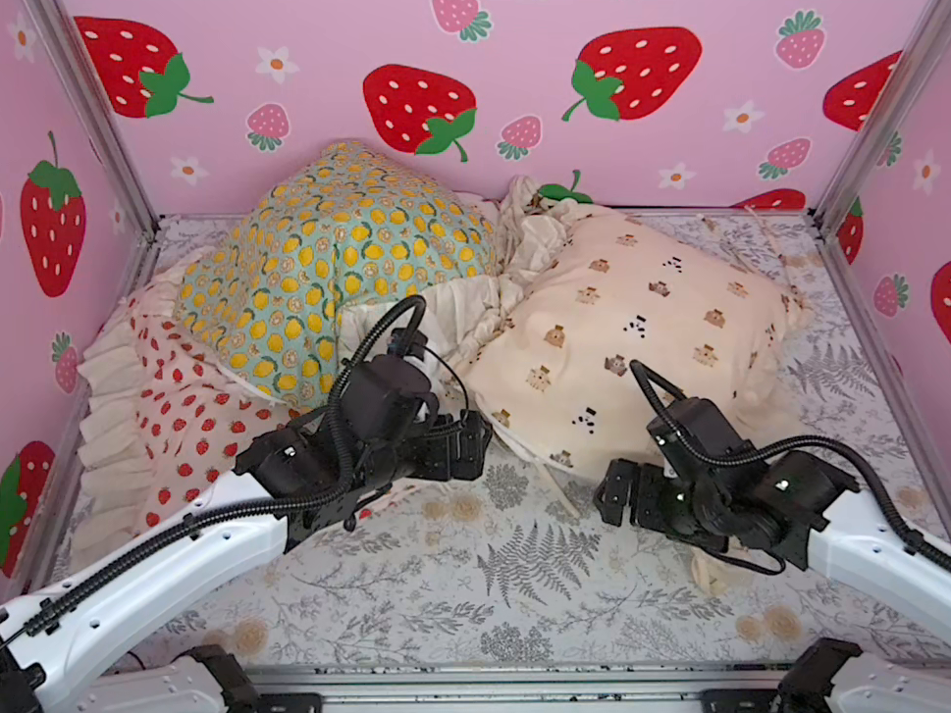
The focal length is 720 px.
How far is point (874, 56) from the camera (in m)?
1.05
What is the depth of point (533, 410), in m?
0.89
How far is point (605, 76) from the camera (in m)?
1.09
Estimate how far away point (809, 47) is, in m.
1.04
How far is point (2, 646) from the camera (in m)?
0.42
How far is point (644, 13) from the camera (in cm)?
99.6
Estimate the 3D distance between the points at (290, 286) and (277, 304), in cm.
2.7
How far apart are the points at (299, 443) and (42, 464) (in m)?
0.60
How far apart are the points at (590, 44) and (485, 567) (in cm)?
73.5
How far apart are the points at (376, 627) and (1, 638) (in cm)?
48.3
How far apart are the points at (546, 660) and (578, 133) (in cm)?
76.6
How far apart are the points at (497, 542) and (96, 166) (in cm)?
84.1
